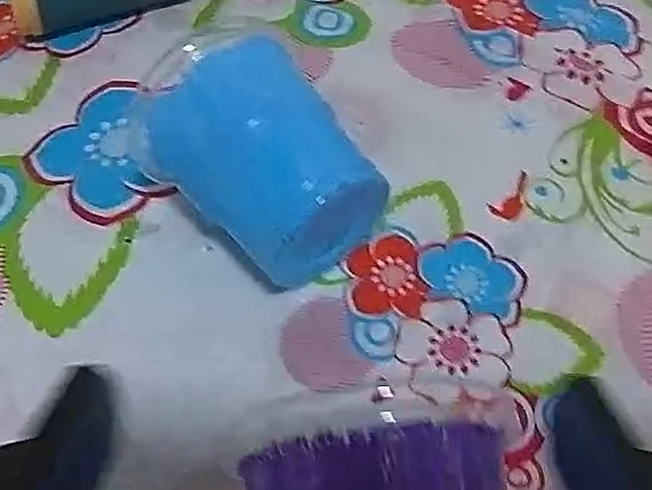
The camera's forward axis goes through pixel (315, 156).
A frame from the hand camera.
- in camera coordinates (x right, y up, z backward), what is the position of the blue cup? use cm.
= (-2.3, 0.6, -23.2)
